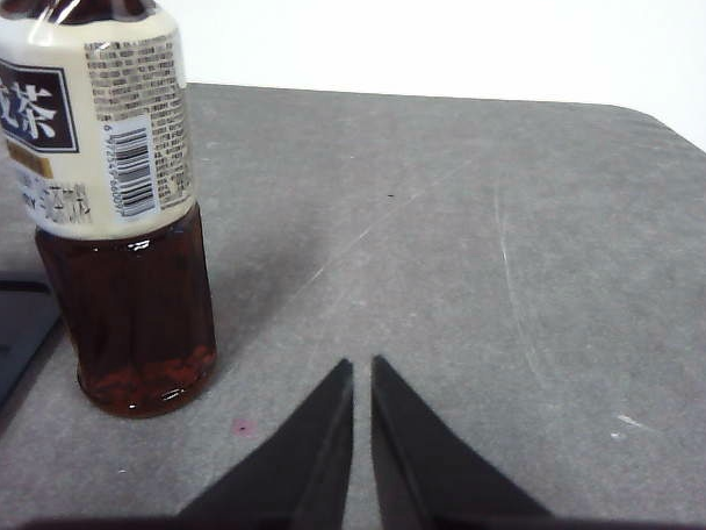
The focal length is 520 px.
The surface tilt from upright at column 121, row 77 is 2°.
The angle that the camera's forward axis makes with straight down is 55°.
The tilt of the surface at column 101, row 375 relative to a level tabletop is 90°.
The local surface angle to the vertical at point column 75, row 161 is 1°.
